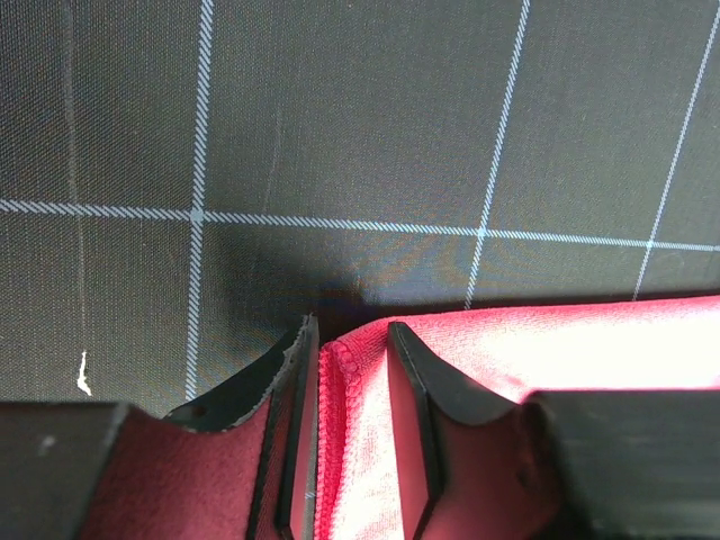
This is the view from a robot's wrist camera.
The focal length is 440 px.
forward reach from fingertips to the towel @ <658, 343>: 30 mm
